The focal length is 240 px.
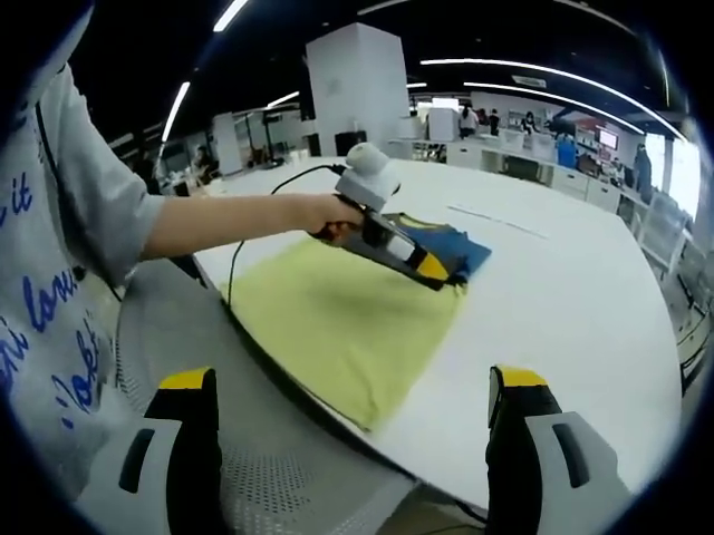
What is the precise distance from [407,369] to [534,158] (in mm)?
2431

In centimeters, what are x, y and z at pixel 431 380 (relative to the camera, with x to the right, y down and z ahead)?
(8.4, 12.1, 22.4)

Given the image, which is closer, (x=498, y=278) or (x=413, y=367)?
(x=413, y=367)

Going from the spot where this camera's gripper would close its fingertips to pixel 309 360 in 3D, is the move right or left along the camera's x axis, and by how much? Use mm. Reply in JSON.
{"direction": "left", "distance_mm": 63}

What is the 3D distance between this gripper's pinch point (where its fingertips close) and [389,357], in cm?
14.1

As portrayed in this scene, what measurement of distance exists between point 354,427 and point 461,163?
2556 millimetres

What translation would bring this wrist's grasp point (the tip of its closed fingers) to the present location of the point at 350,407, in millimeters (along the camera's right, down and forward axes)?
(-13, 86, 83)

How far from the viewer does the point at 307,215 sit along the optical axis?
0.272 meters

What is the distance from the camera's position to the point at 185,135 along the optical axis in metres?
4.140

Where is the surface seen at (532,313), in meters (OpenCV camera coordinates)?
(0.263, 0.066, 0.268)

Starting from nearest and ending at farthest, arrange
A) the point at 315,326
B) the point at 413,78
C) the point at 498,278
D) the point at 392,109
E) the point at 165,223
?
the point at 165,223
the point at 315,326
the point at 498,278
the point at 392,109
the point at 413,78

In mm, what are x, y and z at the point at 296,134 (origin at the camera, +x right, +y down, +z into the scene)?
(-1470, -3506, 5329)

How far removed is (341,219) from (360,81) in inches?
120.39

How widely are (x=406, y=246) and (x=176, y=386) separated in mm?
249

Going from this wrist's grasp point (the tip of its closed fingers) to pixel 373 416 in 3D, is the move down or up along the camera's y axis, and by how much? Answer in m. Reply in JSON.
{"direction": "down", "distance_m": 0.090}

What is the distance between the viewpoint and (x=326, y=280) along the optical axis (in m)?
0.393

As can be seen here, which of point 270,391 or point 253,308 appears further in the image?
point 253,308

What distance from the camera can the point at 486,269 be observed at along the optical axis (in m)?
0.367

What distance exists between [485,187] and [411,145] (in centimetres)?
289.9

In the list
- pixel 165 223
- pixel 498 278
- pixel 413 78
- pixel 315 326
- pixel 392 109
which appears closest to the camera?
pixel 165 223

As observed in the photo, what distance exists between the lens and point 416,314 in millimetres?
306

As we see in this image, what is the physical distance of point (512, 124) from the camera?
4077 mm

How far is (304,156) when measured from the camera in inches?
65.44

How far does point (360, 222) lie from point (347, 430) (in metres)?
0.237

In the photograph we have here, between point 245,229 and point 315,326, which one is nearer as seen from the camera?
point 245,229

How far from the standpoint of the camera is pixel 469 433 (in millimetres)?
165

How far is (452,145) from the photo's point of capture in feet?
6.789
